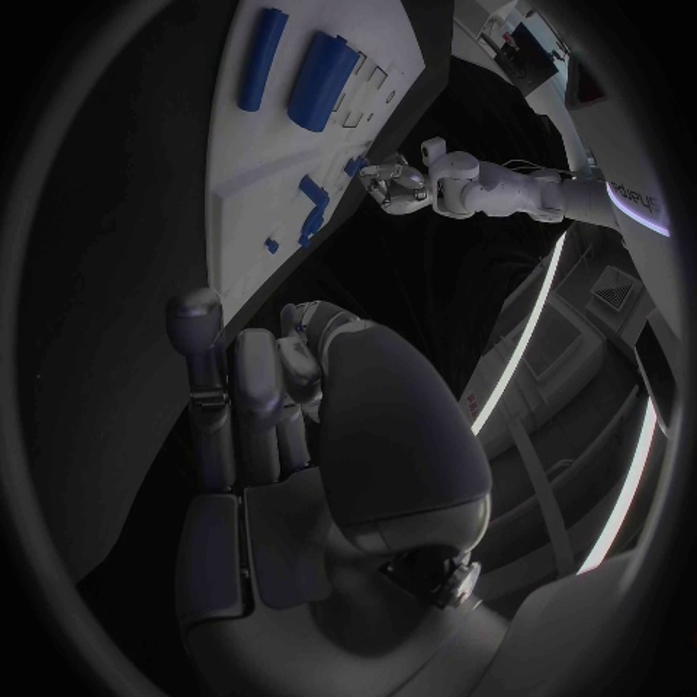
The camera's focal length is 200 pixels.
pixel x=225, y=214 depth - 11.0 centimeters
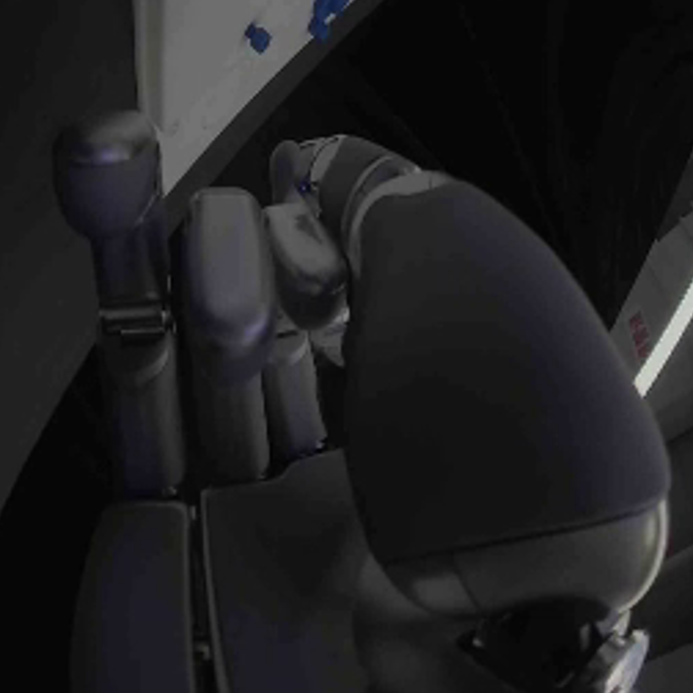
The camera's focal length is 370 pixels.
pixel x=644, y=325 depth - 224.6 centimeters
